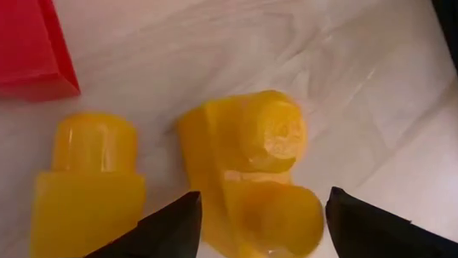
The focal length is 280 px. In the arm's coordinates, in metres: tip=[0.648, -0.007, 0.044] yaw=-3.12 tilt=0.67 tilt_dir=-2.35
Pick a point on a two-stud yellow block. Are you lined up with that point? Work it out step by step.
Two-stud yellow block: pixel (252, 172)
Spot straight below the gripper: (263, 200)
Offset right in the picture ≈ -0.010 m
Offset up in the picture ≈ 0.011 m
Picture right, in the arm's axes = (cos(yaw), sin(yaw)) = (cos(-3.12), sin(-3.12)) = (-1.000, -0.022)
Picture up, in the arm's axes = (-sin(yaw), cos(yaw)) = (0.022, -1.000)
Move = offset right × picture right + offset up × picture up = -0.010 × (-1.000, -0.022) + 0.011 × (0.022, -1.000) = (0.010, -0.011) m
Goal = tip + move = (0.648, -0.007) + (0.010, -0.011) = (0.658, -0.018) m
Length of the move = √(0.010² + (-0.011)²) = 0.015 m
Lined up (within 0.02 m)? 0.015 < 0.02, so yes
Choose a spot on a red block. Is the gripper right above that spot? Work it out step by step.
Red block: pixel (9, 41)
Spot straight below the gripper: (263, 200)
Offset right in the picture ≈ -0.084 m
Offset up in the picture ≈ 0.048 m
Picture right, in the arm's axes = (cos(yaw), sin(yaw)) = (cos(-3.12), sin(-3.12)) = (-1.000, -0.022)
Picture up, in the arm's axes = (-sin(yaw), cos(yaw)) = (0.022, -1.000)
Move = offset right × picture right + offset up × picture up = -0.084 × (-1.000, -0.022) + 0.048 × (0.022, -1.000) = (0.085, -0.046) m
Goal = tip + move = (0.648, -0.007) + (0.085, -0.046) = (0.733, -0.053) m
Length of the move = √(0.085² + (-0.046)²) = 0.097 m
Lined up (within 0.02 m)? 0.097 ≥ 0.02, so no
